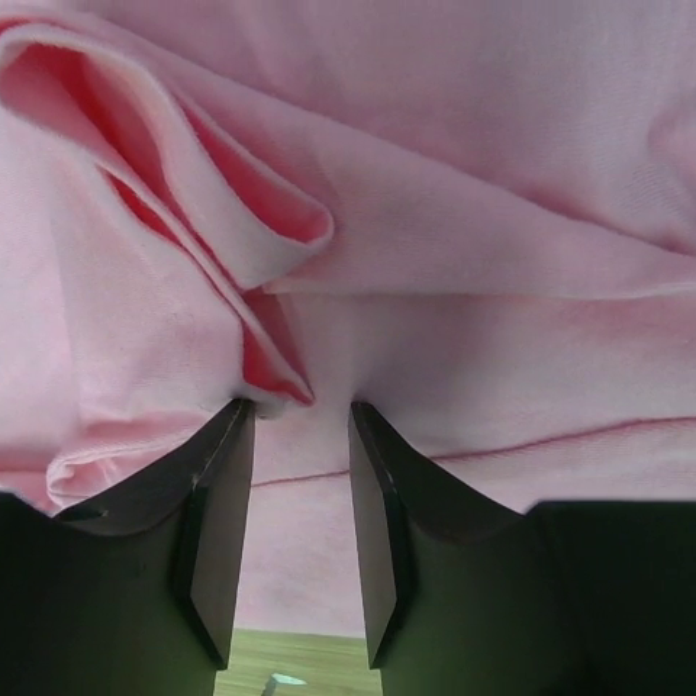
Prompt: How far are you from the pink cloth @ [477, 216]? Measure from the fingertips. Tell me briefly.
Response: 70 millimetres away.

